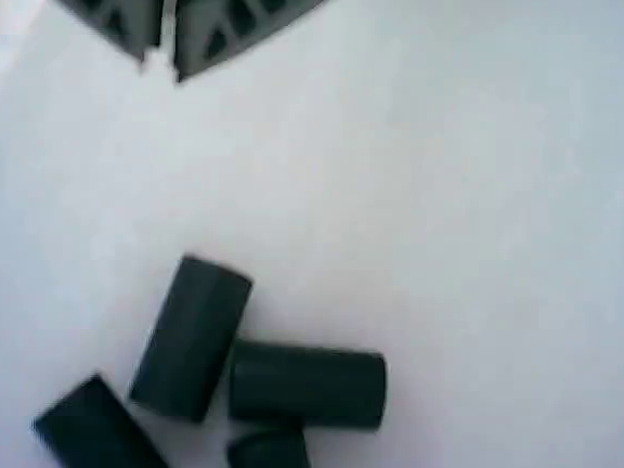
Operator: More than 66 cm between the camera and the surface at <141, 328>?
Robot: nope
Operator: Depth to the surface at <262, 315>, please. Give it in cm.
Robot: The depth is 28 cm.
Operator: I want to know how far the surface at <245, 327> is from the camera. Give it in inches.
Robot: Maybe 11 in.
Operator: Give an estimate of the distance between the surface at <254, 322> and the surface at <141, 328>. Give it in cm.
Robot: Roughly 6 cm in a straight line.
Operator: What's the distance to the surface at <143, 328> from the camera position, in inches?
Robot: I'd estimate 11 in.
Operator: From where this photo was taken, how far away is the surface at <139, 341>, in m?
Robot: Around 0.28 m.
